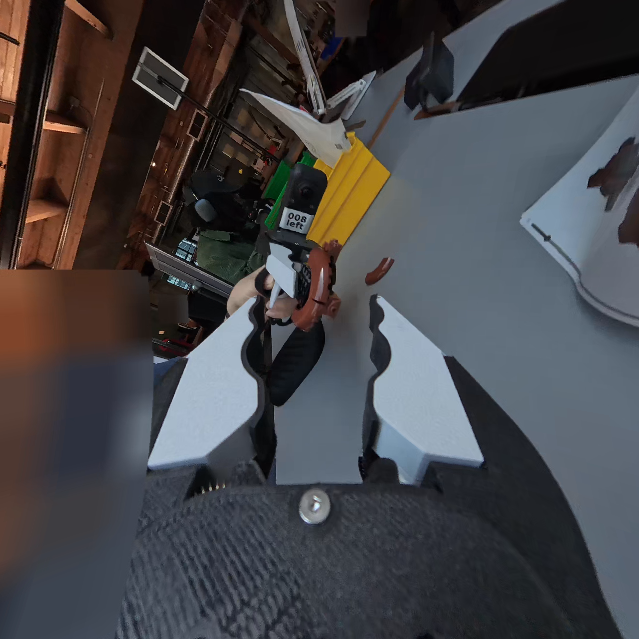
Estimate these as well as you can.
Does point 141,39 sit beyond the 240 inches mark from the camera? No.
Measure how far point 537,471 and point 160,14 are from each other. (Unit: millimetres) Roughly 5724 millimetres.
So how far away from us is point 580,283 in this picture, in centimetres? Roughly 17.4 centimetres.
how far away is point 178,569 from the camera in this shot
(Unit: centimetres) Roughly 4.3 centimetres.
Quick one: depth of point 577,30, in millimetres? Roughly 273 millimetres.
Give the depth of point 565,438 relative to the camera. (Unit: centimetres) Roughly 15.8 centimetres.
